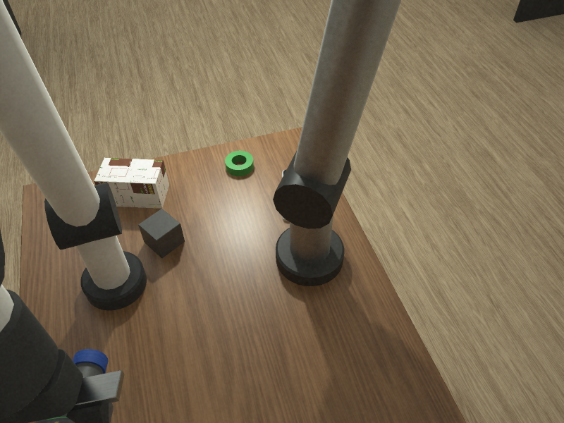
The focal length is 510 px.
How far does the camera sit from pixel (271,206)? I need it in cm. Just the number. 103.5
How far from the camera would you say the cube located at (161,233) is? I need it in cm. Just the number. 92.3
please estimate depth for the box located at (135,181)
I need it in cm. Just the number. 98.5
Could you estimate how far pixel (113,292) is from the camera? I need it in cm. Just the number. 86.4
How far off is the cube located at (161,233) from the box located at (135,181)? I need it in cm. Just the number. 13.2
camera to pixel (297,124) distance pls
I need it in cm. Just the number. 225.7
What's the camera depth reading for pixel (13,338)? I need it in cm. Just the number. 30.9
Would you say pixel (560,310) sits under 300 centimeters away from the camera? Yes.
